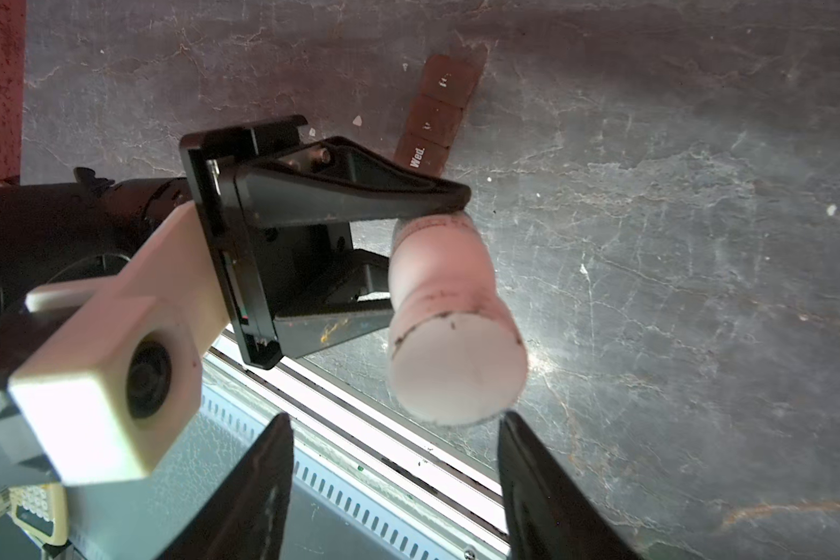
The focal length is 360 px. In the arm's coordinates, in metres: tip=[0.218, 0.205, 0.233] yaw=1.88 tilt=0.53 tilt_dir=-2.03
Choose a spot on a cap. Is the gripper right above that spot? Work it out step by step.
Cap: pixel (457, 370)
Where the gripper would land: (492, 267)
Offset right in the picture ≈ 0.020 m, after correcting for the viewing angle (in raw pixels, the point is left of the landing spot)
Offset up in the picture ≈ 0.023 m, after correcting for the viewing angle (in raw pixels, the point is below the landing spot)
Picture right, in the arm's axes = (cos(yaw), sin(yaw)) = (cos(1.88), sin(1.88)) = (-0.304, 0.953)
Picture up, in the arm's axes = (-sin(yaw), cos(yaw)) = (-0.953, -0.304)
Move = offset right × picture right + offset up × picture up = 0.020 × (-0.304, 0.953) + 0.023 × (-0.953, -0.304) = (-0.028, 0.012) m
Target = tip + move = (0.218, 0.205) + (-0.028, 0.012) = (0.190, 0.217) m
Distance to move = √((-0.028)² + 0.012²) = 0.030 m
Lined up (within 0.02 m)? 0.030 ≥ 0.02, so no
